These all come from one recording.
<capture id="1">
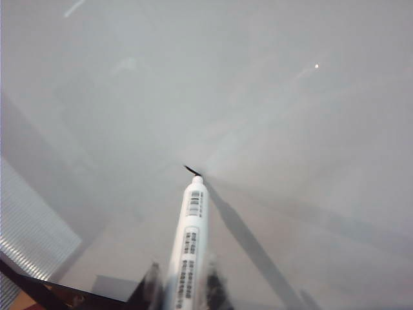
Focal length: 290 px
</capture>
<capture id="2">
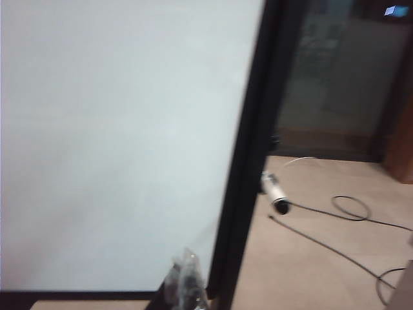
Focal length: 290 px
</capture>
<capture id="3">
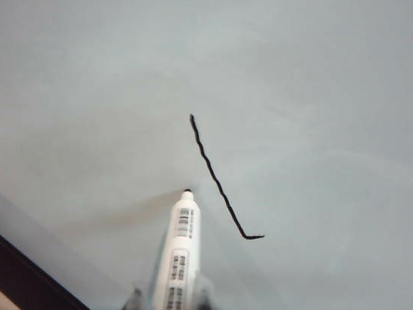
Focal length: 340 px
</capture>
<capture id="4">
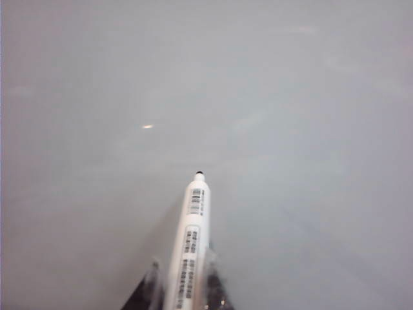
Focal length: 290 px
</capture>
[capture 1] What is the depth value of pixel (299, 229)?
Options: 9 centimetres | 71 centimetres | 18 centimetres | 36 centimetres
18 centimetres
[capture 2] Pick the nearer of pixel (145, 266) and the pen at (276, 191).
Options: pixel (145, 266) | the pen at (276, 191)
the pen at (276, 191)
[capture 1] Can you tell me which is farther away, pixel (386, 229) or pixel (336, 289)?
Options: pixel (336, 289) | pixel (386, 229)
pixel (336, 289)
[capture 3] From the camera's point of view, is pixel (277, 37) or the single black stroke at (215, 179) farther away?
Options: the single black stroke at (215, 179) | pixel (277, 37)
the single black stroke at (215, 179)
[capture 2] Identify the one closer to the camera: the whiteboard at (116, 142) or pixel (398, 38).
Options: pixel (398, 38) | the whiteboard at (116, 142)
the whiteboard at (116, 142)
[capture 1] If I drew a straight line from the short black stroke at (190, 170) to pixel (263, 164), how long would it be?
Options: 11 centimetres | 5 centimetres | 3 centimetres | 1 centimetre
5 centimetres
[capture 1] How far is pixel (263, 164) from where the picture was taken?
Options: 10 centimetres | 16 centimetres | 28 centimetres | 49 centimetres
16 centimetres
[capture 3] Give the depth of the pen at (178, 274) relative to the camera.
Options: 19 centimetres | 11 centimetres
11 centimetres
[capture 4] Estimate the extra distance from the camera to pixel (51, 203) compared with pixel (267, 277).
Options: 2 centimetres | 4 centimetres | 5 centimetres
5 centimetres
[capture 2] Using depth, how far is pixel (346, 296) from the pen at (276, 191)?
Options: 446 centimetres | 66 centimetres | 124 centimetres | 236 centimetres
124 centimetres
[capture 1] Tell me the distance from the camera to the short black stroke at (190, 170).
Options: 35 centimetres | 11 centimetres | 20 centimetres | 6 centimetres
20 centimetres
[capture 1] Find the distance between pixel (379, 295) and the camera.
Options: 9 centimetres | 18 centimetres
18 centimetres
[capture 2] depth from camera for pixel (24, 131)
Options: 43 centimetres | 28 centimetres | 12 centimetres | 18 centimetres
28 centimetres
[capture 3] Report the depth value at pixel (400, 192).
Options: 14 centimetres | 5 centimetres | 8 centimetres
14 centimetres
